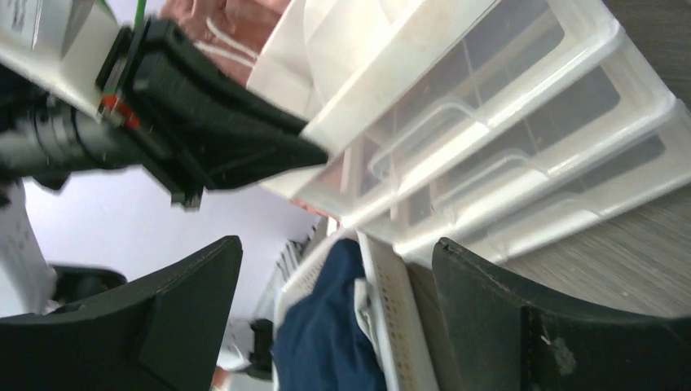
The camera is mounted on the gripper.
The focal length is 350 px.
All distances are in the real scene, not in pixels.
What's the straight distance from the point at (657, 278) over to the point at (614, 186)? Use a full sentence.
The vector from the point at (657, 278) to the point at (614, 186) has a length of 7.6 cm.
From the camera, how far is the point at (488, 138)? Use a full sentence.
As far as I can tell, the point at (488, 138) is 21.7 cm from the camera.
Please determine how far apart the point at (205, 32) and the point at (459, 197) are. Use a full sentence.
The Euclidean distance from the point at (205, 32) to the point at (459, 197) measures 32.2 cm.
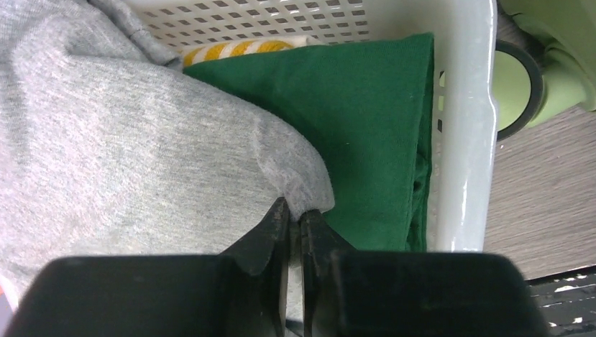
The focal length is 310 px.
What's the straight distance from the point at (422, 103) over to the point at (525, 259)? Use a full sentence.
The vector from the point at (422, 103) to the point at (525, 259) has a length of 18.7 cm.
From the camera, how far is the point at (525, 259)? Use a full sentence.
As far as I can tell, the point at (525, 259) is 23.0 cm from the camera.
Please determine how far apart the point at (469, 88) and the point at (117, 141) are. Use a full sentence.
The Euclidean distance from the point at (469, 88) to the point at (117, 141) measures 15.3 cm.
